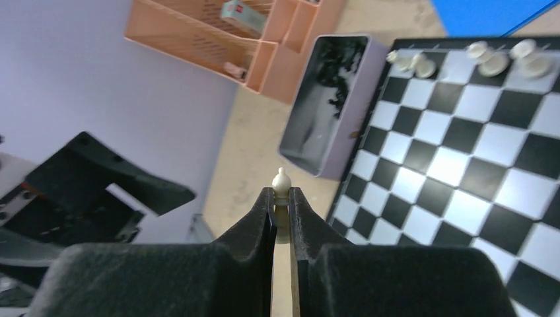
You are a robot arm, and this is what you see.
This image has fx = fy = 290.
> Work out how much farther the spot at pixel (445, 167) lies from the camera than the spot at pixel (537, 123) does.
51 millimeters
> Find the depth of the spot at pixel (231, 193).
680 millimeters
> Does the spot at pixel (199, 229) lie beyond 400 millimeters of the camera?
yes
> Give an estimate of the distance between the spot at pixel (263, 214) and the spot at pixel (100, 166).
212 millimeters
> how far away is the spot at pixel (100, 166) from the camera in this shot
248 millimeters
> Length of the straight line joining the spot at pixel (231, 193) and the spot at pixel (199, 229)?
187 millimeters
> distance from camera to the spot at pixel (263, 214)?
102 millimeters
